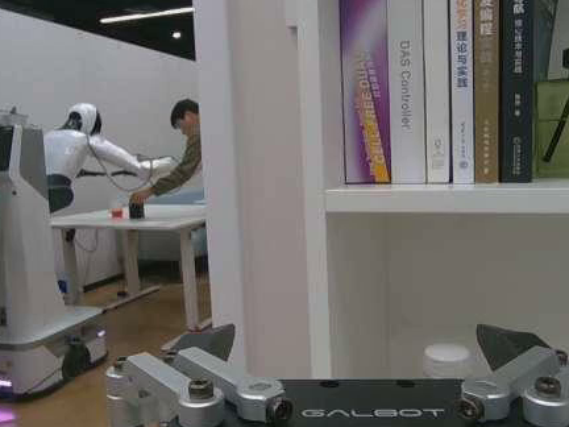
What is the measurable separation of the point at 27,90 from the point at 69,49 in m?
0.589

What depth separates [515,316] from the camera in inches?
23.77

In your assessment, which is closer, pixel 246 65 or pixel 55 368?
pixel 246 65

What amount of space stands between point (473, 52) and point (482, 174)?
101 millimetres

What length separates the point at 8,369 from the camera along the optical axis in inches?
97.93

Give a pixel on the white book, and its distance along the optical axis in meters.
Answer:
(406, 83), 0.442 meters

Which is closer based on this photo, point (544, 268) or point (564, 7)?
point (564, 7)

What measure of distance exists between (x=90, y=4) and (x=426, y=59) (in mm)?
7115

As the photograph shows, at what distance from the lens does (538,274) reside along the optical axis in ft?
1.928

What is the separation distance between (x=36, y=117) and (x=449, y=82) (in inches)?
166.95

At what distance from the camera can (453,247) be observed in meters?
0.622

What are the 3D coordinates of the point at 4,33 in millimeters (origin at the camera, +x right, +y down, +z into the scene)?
(-2048, -1323, 3962)

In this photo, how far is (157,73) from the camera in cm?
534.4

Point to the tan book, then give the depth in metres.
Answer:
(486, 37), 0.407 metres

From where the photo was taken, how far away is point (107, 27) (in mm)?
6610

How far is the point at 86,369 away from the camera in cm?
282.8

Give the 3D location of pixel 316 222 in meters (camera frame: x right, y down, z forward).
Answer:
(0.027, 0.007, 0.428)

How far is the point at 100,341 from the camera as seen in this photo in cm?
292.4

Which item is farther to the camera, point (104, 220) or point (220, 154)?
point (104, 220)
